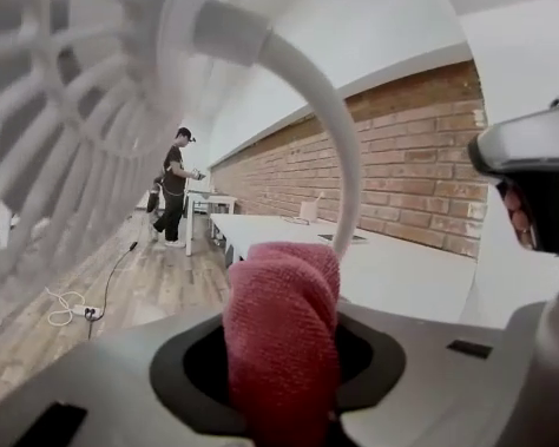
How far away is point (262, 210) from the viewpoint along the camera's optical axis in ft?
5.463

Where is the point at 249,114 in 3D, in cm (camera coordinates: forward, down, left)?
(173.9, -119.6, 32.7)

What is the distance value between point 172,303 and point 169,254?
96.8 centimetres

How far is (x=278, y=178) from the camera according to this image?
1417 millimetres

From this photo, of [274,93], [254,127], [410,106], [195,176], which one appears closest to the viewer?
[410,106]

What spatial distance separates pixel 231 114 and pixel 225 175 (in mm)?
1039

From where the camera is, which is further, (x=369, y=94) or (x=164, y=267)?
(x=164, y=267)

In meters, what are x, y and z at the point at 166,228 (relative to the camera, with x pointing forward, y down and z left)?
(2.106, 0.077, 1.484)

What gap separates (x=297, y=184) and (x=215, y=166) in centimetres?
342.3

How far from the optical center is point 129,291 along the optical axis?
1081 millimetres

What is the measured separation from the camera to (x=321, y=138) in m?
0.988

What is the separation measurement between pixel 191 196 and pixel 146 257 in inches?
34.14

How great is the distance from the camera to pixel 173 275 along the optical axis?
1505 millimetres

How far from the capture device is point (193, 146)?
4.048 metres

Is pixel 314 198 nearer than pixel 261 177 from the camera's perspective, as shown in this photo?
Yes

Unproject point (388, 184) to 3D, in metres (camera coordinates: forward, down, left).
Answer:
(0.656, -0.154, -0.447)

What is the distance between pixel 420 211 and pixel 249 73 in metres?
2.493

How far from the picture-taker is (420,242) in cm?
54.8

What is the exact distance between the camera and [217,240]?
2687mm

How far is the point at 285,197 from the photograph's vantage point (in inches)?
52.14

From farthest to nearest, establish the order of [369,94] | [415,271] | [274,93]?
[274,93]
[369,94]
[415,271]

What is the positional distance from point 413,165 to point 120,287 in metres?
1.976
